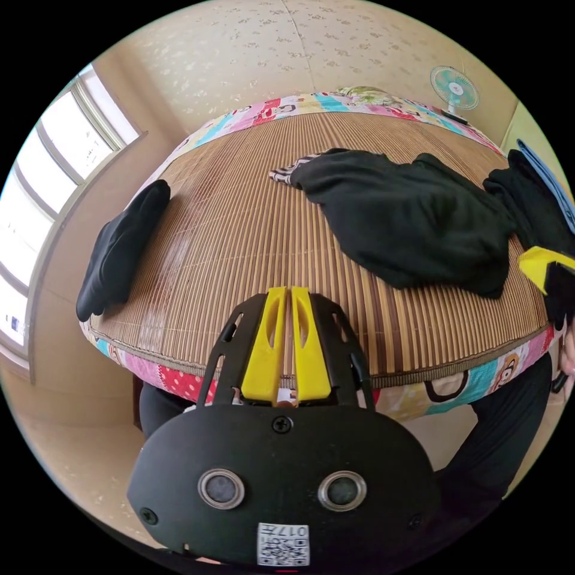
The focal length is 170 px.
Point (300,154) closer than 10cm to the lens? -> no
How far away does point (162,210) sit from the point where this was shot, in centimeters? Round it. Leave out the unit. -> 34
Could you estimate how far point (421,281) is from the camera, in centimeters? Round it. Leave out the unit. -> 14
